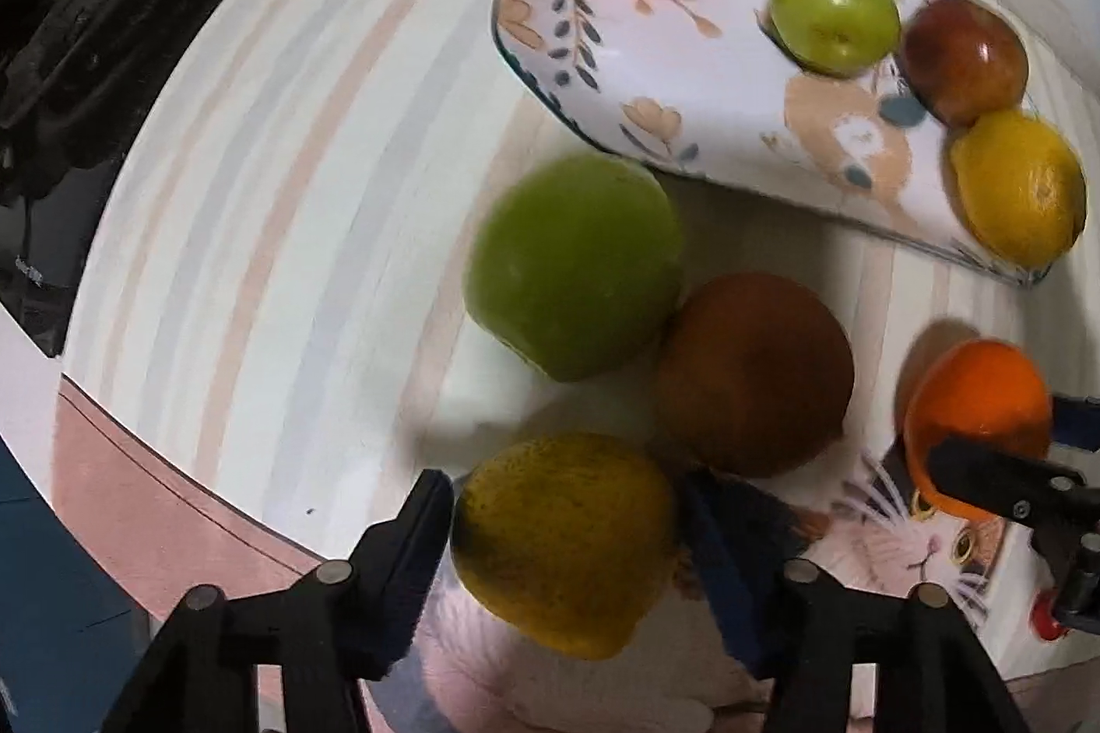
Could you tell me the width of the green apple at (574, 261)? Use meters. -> Something like 0.049 meters.
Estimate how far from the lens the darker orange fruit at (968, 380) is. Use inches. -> Roughly 4.2 inches from the viewpoint.
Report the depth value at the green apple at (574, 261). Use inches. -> The green apple at (574, 261) sits about 4.0 inches away.
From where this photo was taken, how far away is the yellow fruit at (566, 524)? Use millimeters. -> About 94 millimeters from the camera.
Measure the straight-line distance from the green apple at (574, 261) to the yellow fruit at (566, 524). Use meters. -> It comes to 0.056 meters.
